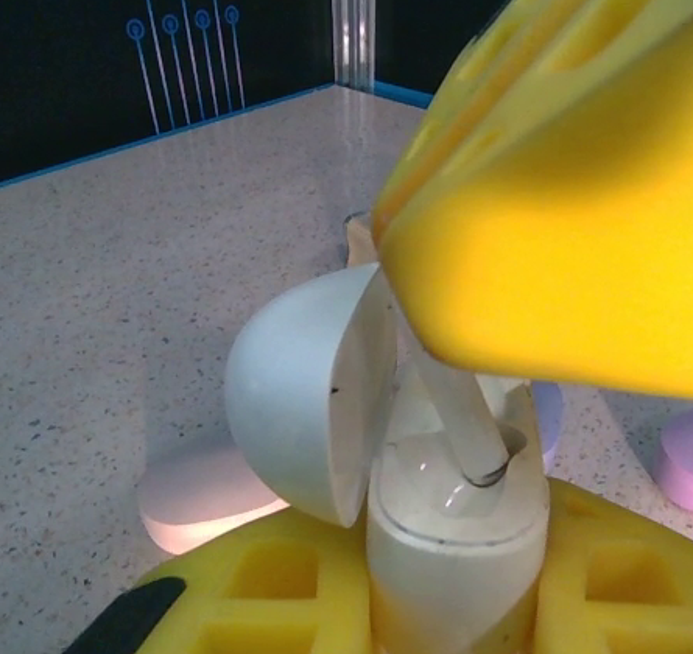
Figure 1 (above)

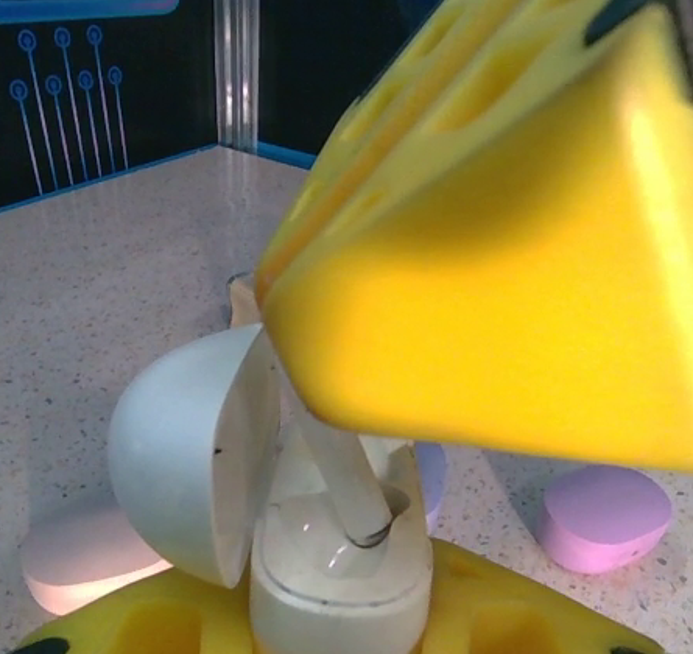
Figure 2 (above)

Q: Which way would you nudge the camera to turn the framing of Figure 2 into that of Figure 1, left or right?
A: left
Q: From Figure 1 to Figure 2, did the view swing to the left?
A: no
